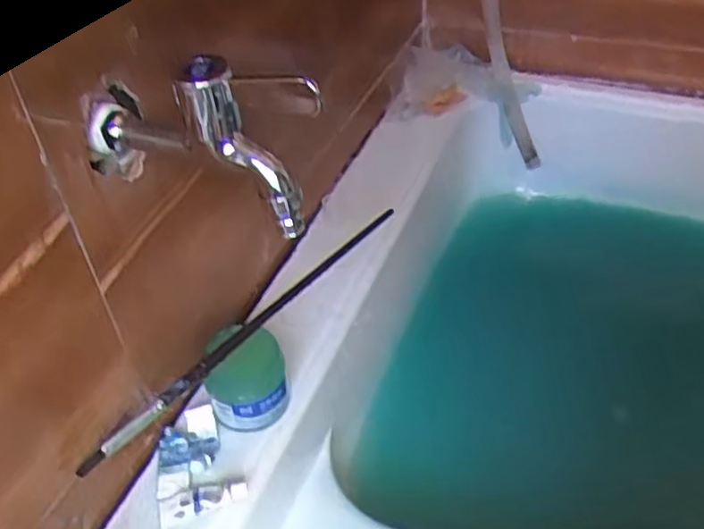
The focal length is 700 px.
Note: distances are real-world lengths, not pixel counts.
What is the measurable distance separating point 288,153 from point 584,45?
0.39 meters

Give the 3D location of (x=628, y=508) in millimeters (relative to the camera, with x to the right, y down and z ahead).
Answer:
(356, 315, 904)

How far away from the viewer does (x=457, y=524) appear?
0.89 metres

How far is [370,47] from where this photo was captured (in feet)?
2.98

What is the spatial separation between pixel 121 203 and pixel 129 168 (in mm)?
22

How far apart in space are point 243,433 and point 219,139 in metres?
0.24

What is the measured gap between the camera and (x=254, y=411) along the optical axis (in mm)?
483

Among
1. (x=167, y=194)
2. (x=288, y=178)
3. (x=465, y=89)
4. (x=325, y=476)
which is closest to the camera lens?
(x=288, y=178)

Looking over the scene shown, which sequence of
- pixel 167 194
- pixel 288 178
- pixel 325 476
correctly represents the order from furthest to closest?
pixel 325 476, pixel 167 194, pixel 288 178

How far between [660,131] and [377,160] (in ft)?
1.14

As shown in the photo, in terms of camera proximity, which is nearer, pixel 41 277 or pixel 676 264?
pixel 41 277

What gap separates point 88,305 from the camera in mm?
399

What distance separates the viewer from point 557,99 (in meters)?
0.84

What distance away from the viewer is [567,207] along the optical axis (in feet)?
2.93

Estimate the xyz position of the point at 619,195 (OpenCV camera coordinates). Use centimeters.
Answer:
(33.4, -8.6, 87.6)

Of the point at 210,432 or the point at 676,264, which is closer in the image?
the point at 210,432

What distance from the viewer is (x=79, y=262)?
38.6cm

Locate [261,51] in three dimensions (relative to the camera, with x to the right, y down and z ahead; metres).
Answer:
(-0.127, -0.299, 0.985)

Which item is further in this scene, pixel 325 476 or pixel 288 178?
pixel 325 476

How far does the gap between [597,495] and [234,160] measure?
2.462ft

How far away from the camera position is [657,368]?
880mm

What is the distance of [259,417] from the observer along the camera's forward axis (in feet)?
1.62

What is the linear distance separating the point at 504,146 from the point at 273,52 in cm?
35.8
